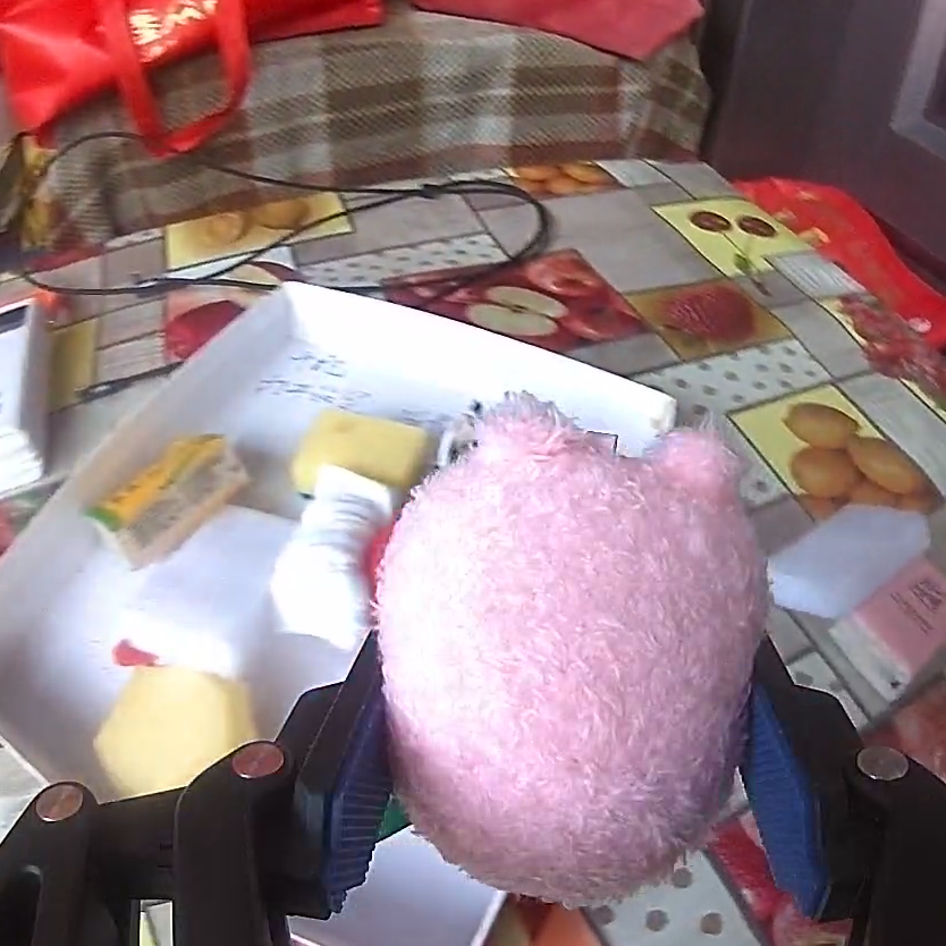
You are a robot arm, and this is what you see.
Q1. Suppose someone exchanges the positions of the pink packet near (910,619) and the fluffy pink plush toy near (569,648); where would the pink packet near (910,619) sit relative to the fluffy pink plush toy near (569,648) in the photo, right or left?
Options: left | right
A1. left

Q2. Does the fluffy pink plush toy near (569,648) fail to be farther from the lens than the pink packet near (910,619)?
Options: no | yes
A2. yes

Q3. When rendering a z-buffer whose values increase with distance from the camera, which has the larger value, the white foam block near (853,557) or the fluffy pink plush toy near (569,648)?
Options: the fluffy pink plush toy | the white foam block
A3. the white foam block

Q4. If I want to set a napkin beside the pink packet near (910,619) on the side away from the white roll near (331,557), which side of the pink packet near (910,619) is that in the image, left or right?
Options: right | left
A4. right

